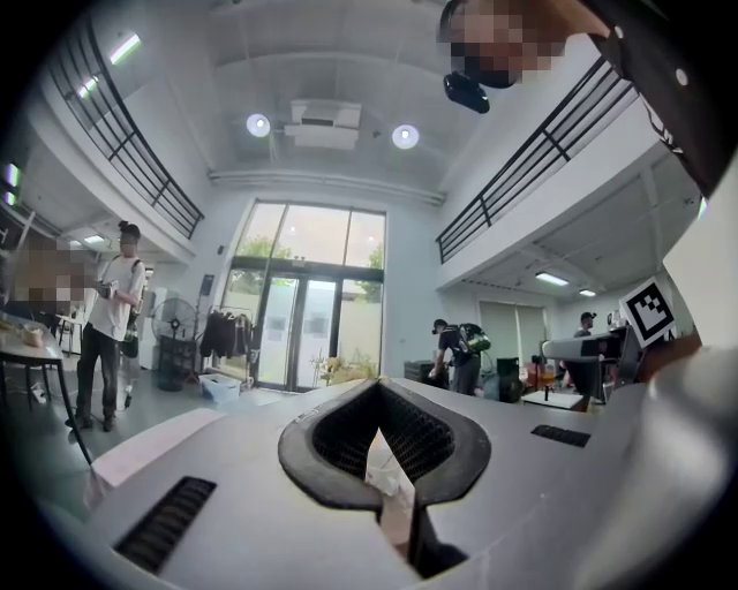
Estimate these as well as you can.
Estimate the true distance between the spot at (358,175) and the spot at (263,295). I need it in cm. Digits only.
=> 357.4
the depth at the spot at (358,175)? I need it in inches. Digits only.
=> 152.7
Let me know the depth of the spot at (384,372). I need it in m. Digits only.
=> 3.137
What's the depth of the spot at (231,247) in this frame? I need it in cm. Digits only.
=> 307.9
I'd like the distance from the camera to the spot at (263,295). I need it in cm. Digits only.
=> 317.0
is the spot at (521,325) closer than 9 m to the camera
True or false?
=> true
